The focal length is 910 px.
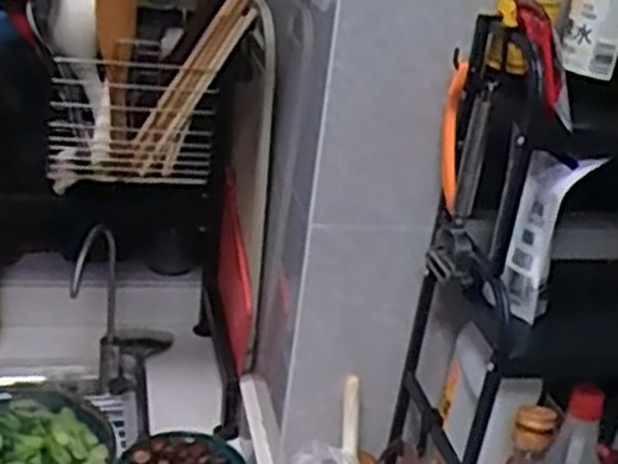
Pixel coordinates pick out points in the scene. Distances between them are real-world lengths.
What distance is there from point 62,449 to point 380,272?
0.44m

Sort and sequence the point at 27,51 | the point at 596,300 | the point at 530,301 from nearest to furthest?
1. the point at 530,301
2. the point at 596,300
3. the point at 27,51

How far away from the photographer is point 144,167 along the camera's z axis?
959 mm

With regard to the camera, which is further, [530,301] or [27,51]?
[27,51]

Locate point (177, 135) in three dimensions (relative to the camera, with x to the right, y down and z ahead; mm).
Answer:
(-136, -100, 949)

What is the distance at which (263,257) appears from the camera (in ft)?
3.66

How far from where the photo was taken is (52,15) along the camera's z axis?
35.34 inches

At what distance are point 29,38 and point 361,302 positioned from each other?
17.27 inches

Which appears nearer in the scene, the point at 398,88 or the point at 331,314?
the point at 398,88

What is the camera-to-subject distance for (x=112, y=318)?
1284 millimetres

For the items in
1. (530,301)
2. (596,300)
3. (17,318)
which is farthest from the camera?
(17,318)

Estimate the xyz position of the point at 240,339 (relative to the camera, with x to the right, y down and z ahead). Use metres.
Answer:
(-0.085, 0.135, 1.145)

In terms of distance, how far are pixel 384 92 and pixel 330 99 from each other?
0.181 feet

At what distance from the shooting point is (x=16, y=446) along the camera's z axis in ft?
3.34

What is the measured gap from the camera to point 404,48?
81.4cm

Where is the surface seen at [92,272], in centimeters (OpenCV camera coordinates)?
(-30.5, 5.7, 128.7)

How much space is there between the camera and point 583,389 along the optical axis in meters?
0.84

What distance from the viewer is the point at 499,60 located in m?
0.77

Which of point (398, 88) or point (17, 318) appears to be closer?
point (398, 88)

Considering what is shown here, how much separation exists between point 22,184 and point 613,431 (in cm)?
80.4

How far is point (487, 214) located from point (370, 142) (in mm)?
128

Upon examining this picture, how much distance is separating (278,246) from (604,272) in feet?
1.25

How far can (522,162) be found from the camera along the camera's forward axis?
721 mm
